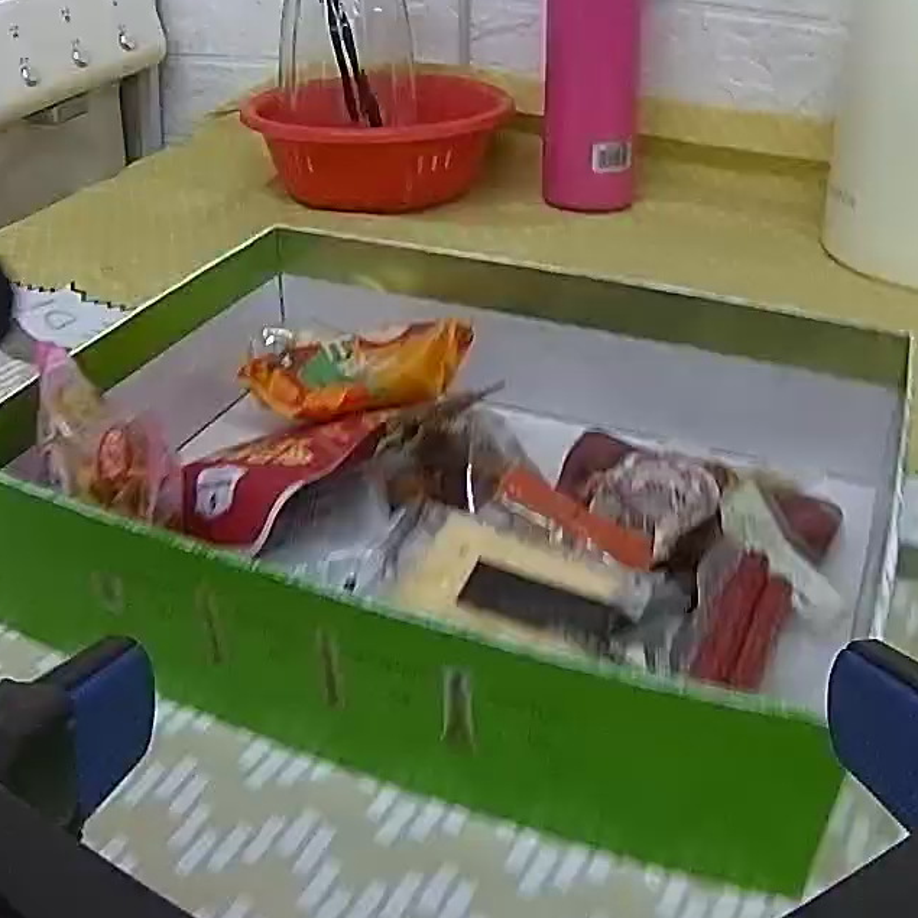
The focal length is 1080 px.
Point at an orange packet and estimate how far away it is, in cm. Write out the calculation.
Pixel: (357, 366)
Opposite edges: (242, 381), (459, 366)
Apparent span = √((459 - 242)² + (381 - 366)²) = 218 px
Physical span ≈ 8.3 cm
Depth = focal length · physical span / apparent span = 1080 · 8.3 / 218 = 41.1 cm
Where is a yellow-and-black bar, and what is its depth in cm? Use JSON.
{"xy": [509, 583], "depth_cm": 29.8}
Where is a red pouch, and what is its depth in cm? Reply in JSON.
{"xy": [263, 474], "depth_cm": 31.6}
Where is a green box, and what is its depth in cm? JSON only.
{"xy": [350, 670], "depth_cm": 26.6}
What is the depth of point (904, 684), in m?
0.109
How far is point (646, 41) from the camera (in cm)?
74.3
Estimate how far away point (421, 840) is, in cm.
26.9
